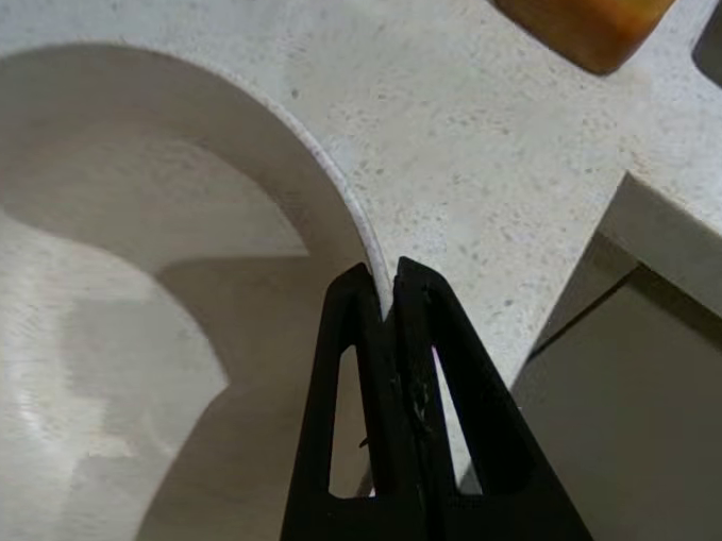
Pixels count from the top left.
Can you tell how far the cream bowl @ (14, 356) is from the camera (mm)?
171 millimeters
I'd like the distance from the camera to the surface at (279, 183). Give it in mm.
162 millimeters
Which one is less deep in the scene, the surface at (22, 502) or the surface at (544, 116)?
The surface at (22, 502)
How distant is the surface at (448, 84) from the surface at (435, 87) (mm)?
7 millimeters
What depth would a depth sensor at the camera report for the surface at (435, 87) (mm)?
308 millimeters
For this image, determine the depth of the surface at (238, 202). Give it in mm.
171 millimeters
